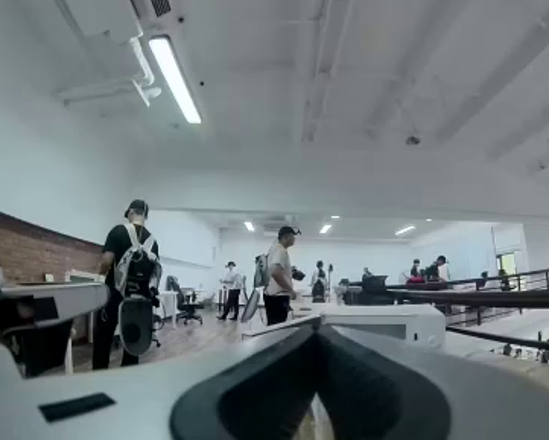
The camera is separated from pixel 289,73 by 2.51 metres.
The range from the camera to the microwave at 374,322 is 0.67 metres.
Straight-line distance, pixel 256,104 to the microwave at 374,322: 3.17 metres.
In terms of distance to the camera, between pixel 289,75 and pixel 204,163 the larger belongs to pixel 204,163.
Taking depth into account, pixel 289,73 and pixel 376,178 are 2.21 metres apart.
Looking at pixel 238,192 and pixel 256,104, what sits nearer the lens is pixel 256,104.
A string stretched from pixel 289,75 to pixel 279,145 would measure 1.35 metres.
